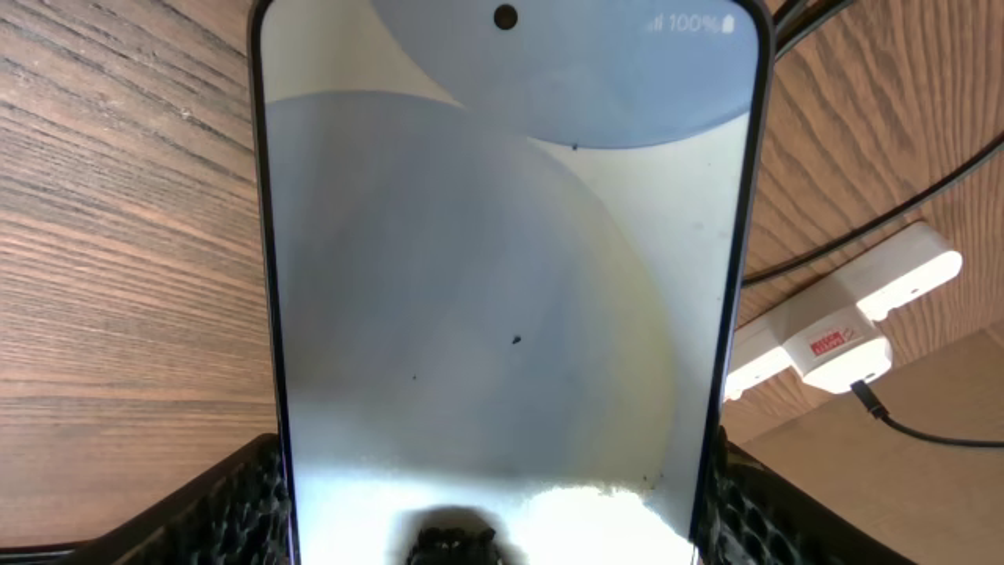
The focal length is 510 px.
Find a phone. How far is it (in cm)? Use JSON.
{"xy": [510, 143], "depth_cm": 7.1}
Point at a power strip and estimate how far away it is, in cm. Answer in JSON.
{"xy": [818, 336], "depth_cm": 30.1}
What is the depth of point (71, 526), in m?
0.294
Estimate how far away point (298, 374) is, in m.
0.083
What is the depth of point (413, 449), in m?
0.086
